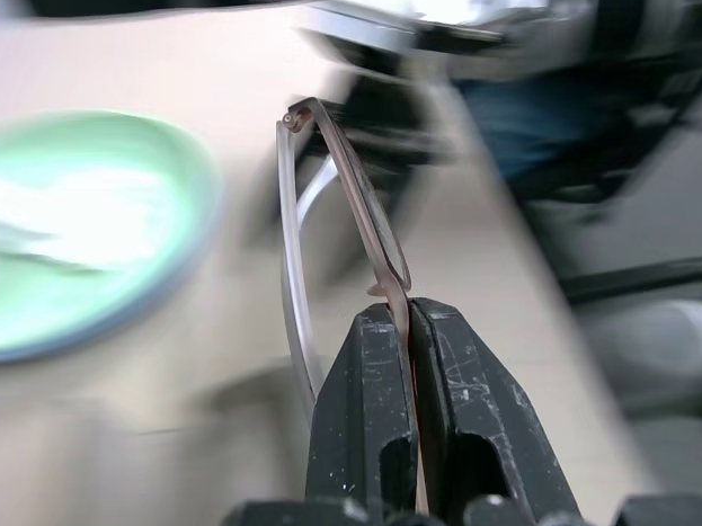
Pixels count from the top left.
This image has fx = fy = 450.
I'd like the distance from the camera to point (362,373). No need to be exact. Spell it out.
seven centimetres

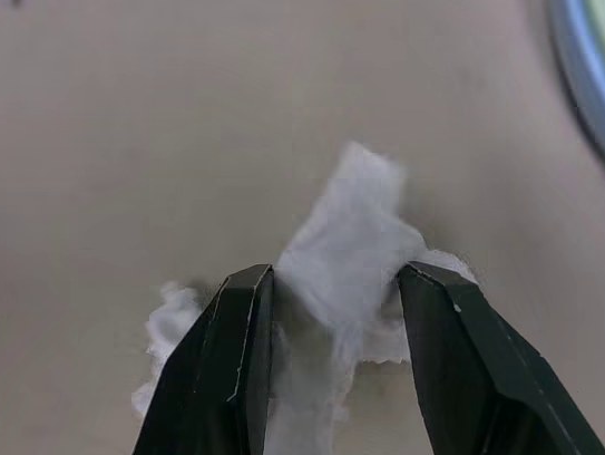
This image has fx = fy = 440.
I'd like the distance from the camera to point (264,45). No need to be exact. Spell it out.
thirteen centimetres

